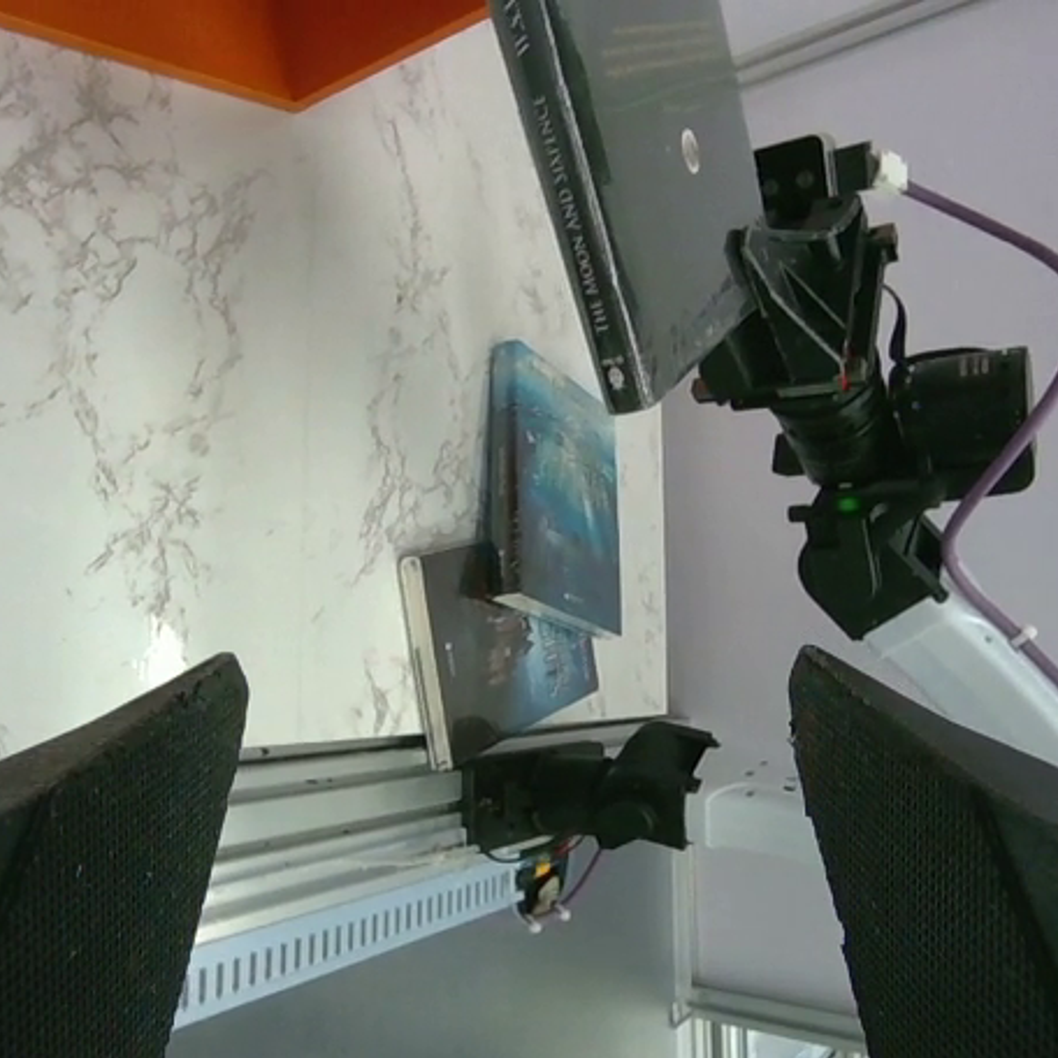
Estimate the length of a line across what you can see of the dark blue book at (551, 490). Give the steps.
Actual span ≈ 21.7 cm
Edges: (547, 366), (557, 621)
Apparent span = √((557 − 547)² + (621 − 366)²) = 255 px
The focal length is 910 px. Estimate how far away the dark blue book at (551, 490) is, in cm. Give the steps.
Distance from the camera = focal length × actual span / apparent span = 910 × 21.7 / 255 = 77.4 cm
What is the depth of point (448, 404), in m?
0.69
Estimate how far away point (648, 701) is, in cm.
93.4
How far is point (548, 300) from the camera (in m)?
0.83
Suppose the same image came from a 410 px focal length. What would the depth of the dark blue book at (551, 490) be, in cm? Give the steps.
Distance from the camera = focal length × actual span / apparent span = 410 × 21.7 / 255 = 34.9 cm
